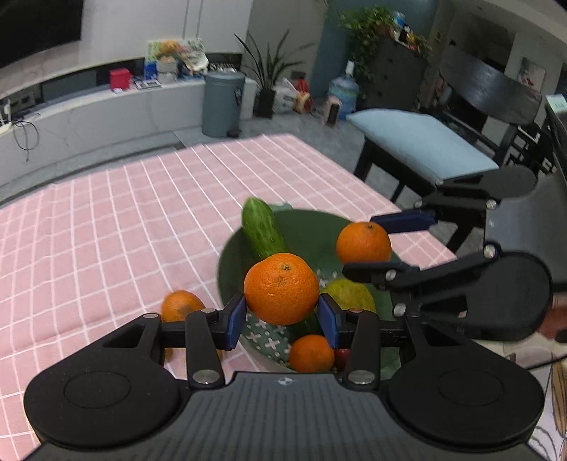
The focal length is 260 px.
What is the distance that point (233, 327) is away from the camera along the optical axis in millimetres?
113

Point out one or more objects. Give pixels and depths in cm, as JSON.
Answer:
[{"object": "pink checked cloth", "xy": [123, 220], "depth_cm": 33.6}, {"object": "small orange", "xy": [311, 353], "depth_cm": 18.6}, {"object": "yellow-green fruit", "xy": [351, 294], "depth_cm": 24.3}, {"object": "pale blue cushion", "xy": [421, 142], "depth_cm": 57.5}, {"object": "green plate", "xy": [227, 262], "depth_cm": 23.1}, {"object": "cucumber", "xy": [263, 230], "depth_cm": 23.6}]

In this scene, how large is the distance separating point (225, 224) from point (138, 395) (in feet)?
1.102

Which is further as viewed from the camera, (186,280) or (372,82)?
(372,82)

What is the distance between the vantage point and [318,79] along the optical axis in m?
2.203

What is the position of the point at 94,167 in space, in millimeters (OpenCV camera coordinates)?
(-998, -357, 1090)

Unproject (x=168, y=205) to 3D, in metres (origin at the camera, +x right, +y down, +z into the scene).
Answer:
(-0.178, -0.046, 0.378)

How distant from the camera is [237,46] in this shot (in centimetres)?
155.3

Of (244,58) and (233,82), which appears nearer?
(233,82)

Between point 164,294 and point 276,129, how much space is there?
1704mm

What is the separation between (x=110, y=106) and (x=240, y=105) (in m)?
0.775

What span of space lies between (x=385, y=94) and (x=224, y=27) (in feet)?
5.921

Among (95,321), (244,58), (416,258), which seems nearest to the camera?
(95,321)

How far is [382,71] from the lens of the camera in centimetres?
217.8

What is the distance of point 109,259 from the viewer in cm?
28.2

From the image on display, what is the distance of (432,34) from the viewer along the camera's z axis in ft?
8.179

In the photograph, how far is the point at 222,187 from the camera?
43.5 centimetres

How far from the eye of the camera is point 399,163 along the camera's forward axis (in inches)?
25.34
